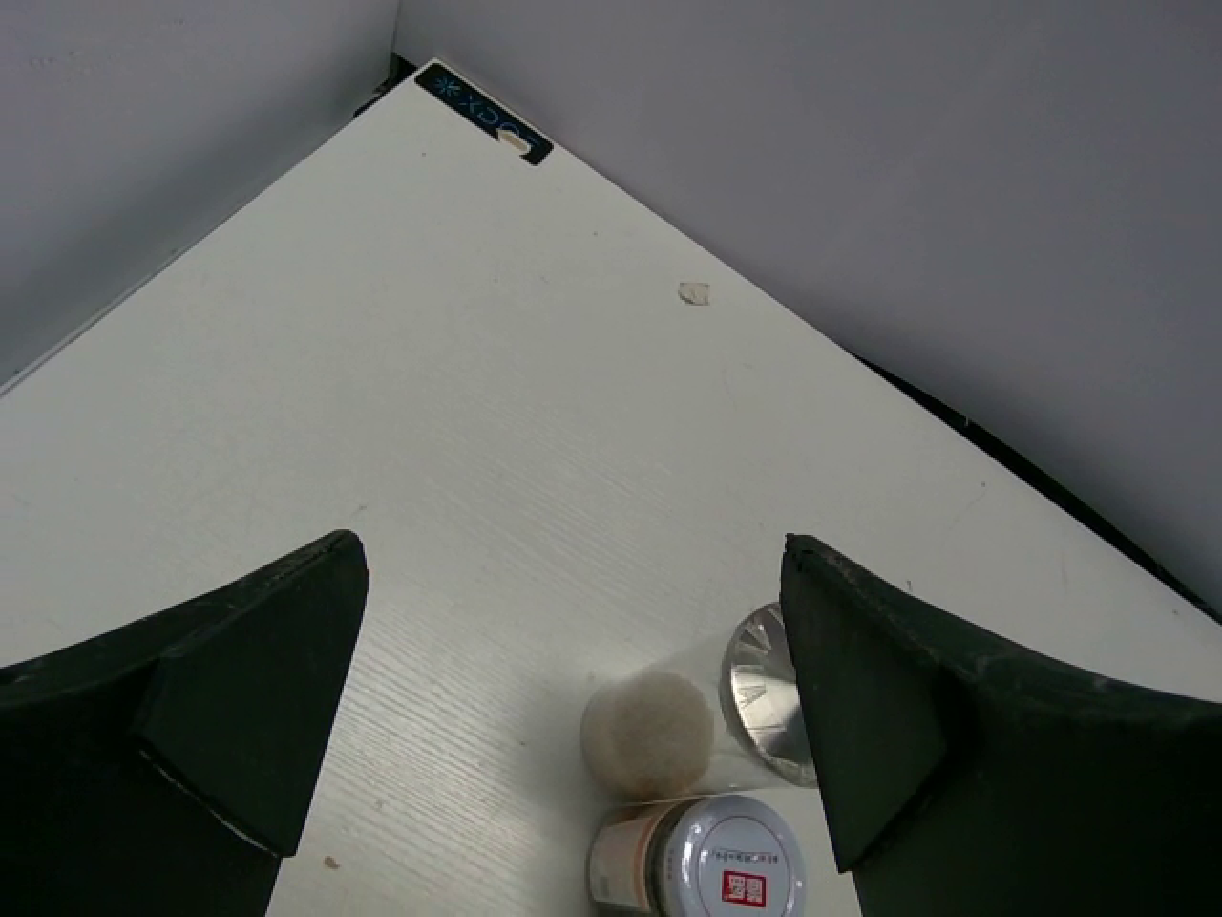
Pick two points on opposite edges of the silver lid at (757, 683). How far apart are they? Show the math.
True size ~ 5.5 cm
Endpoints: (744, 619), (775, 773)
Apparent size = sqrt((775 - 744)**2 + (773 - 619)**2) = 157 px
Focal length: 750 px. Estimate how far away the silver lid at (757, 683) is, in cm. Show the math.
Depth = focal length * true size / apparent size = 750 * 5.5 / 157 = 26.3 cm
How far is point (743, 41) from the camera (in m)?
0.497
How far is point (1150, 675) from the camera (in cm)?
59.8
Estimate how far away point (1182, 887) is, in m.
0.051
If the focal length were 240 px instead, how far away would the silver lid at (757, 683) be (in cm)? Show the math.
Depth = focal length * true size / apparent size = 240 * 5.5 / 157 = 8.4 cm
